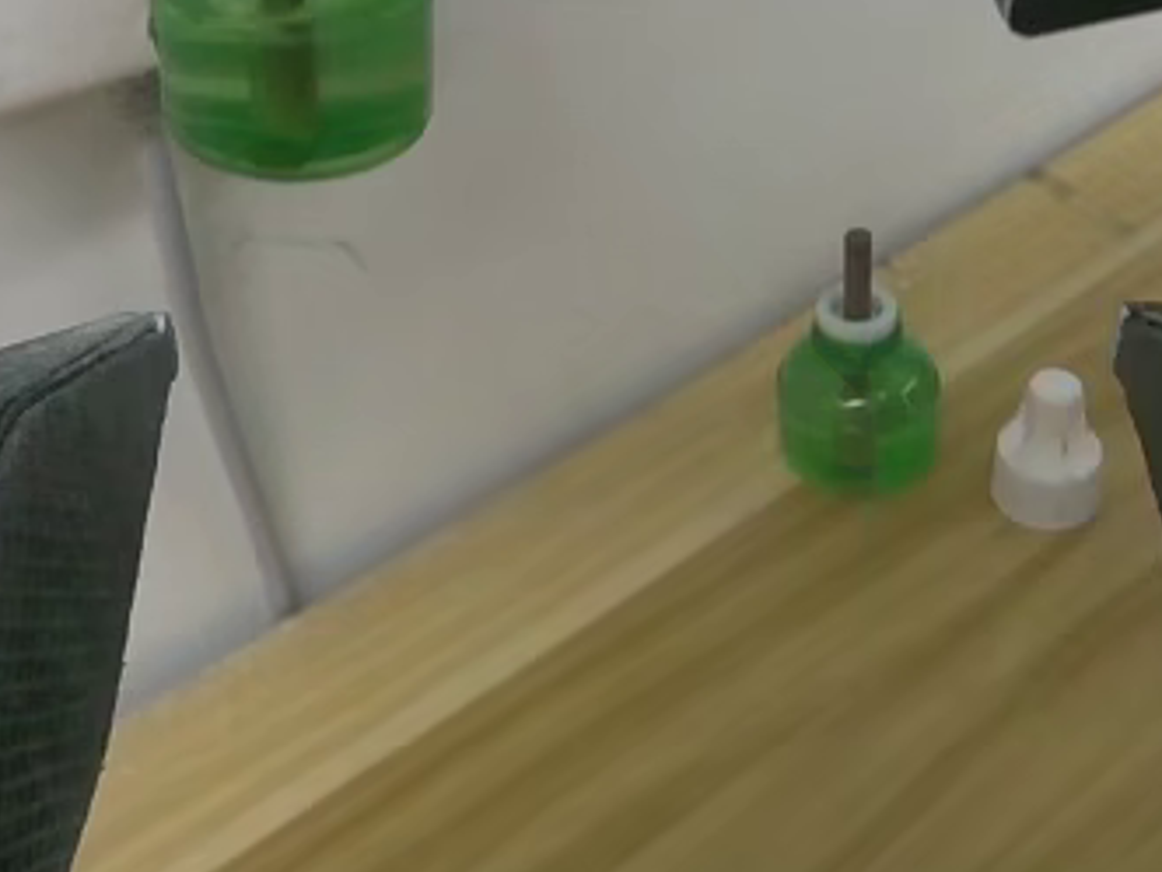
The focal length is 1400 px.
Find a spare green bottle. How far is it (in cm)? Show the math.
Pixel: (852, 400)
Edge pixels: (859, 229), (859, 495)
Size in pixels = 495 - 229 = 266 px
True size: about 7.2 cm
Depth = focal length * true size / size in pixels = 1400 * 7.2 / 266 = 37.9 cm
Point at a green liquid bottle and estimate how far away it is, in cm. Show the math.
Pixel: (295, 54)
Edge pixels: (159, 76), (431, 48)
Size in pixels = sqrt((431 - 159)^2 + (76 - 48)^2) = 273 px
True size: about 4.0 cm
Depth = focal length * true size / size in pixels = 1400 * 4.0 / 273 = 20.5 cm
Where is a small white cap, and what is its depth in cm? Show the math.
Pixel: (1044, 446)
Edge pixels: (1041, 530), (1059, 370)
Size in pixels = sqrt((1059 - 1041)^2 + (530 - 370)^2) = 161 px
True size: about 4.2 cm
Depth = focal length * true size / size in pixels = 1400 * 4.2 / 161 = 36.5 cm
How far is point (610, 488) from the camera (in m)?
0.389
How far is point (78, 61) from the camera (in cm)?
23.8
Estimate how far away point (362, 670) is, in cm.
34.8
